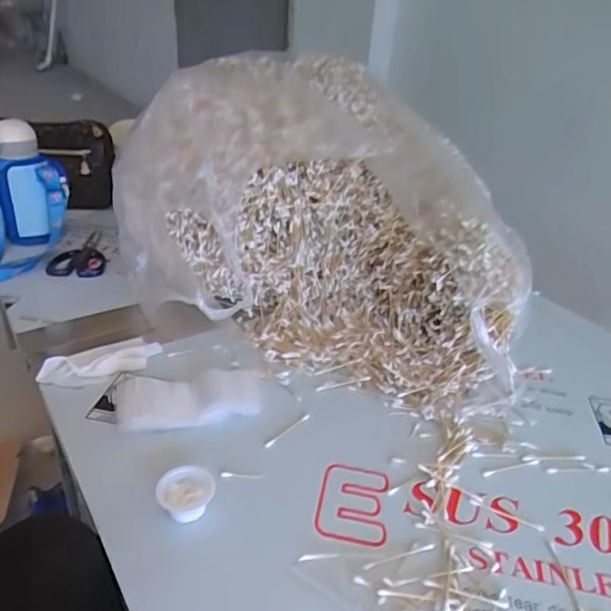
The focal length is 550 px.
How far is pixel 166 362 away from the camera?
729 millimetres

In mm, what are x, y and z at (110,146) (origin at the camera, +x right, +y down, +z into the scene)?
(-393, -319, 1104)

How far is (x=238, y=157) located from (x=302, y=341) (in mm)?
275

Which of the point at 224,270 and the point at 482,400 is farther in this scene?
the point at 224,270

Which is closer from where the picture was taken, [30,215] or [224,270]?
[224,270]

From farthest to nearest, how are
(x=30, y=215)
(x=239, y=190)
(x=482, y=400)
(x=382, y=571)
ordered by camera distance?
(x=30, y=215)
(x=239, y=190)
(x=482, y=400)
(x=382, y=571)

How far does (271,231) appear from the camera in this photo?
0.804m

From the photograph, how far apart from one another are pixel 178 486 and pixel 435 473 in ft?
0.877

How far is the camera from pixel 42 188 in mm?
958

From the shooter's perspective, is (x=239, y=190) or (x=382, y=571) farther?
(x=239, y=190)

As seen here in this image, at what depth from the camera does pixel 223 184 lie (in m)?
0.755

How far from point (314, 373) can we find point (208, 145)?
0.353 meters

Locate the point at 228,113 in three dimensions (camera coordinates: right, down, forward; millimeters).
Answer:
(-110, -272, 780)

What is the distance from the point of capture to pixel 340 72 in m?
0.832

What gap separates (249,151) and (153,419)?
1.260 ft

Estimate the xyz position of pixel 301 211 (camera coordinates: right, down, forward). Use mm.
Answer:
(-6, -138, 800)

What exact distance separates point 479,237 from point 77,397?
0.535 metres

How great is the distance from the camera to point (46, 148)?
1093 millimetres

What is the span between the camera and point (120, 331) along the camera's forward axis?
0.783 metres

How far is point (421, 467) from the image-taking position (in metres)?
0.590

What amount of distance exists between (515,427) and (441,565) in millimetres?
224

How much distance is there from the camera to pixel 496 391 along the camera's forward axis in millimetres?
687

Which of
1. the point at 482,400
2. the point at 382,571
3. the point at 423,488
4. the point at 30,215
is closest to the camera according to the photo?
the point at 382,571
